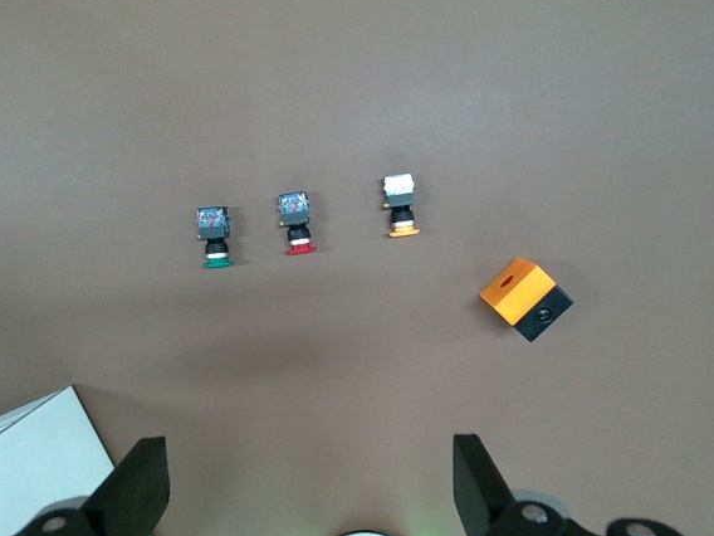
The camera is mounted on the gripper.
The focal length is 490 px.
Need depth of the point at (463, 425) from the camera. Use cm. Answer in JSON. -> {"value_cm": 69.2}
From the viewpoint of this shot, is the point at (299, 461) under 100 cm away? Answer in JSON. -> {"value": true}
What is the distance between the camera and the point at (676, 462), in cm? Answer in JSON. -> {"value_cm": 70.1}
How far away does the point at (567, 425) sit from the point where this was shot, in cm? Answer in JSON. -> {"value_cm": 69.2}
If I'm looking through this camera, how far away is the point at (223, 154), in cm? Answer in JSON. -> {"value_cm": 63.0}
